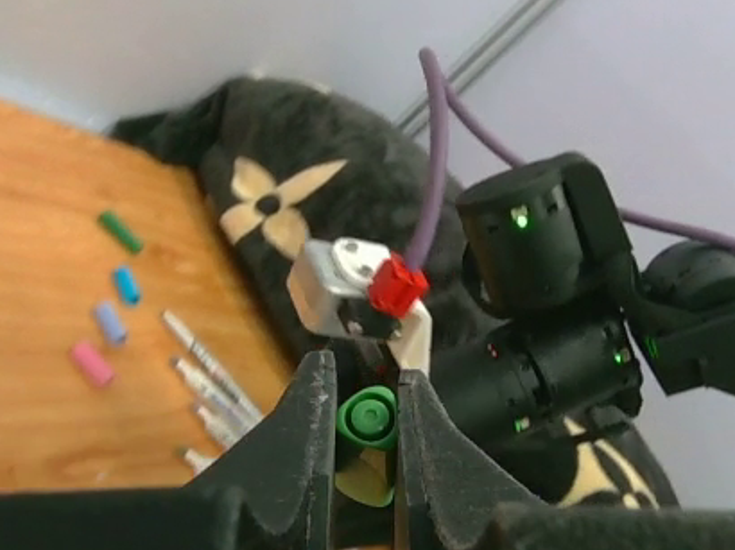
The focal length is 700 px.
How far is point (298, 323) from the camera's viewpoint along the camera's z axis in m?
0.632

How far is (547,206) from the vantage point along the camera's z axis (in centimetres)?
31.9

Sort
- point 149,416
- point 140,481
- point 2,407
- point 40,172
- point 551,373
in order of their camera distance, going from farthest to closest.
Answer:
point 40,172, point 149,416, point 140,481, point 2,407, point 551,373

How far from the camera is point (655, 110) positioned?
842 mm

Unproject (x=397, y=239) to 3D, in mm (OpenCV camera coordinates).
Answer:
(27, -32, 633)

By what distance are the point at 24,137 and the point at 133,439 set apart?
292 millimetres

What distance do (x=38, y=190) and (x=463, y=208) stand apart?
36.7 cm

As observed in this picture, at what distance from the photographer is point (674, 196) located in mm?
820

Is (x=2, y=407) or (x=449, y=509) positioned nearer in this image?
(x=449, y=509)

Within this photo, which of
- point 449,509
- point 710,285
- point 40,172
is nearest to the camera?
point 449,509

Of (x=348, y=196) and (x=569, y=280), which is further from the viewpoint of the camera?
(x=348, y=196)

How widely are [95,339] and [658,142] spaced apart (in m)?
0.675

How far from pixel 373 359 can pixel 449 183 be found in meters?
0.447

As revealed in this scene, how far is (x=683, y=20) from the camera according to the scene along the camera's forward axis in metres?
0.837

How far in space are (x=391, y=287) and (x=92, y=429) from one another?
240 mm

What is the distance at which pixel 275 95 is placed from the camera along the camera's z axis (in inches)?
28.87

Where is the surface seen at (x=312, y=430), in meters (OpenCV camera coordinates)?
(-0.008, 0.023, 0.102)

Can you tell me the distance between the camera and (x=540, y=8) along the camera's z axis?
3.007ft

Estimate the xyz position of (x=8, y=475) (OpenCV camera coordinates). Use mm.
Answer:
(-184, 103, 354)

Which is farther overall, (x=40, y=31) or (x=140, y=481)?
(x=40, y=31)

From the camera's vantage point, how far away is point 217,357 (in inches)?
22.55

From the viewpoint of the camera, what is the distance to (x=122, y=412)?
448 millimetres

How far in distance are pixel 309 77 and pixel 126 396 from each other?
49.1cm
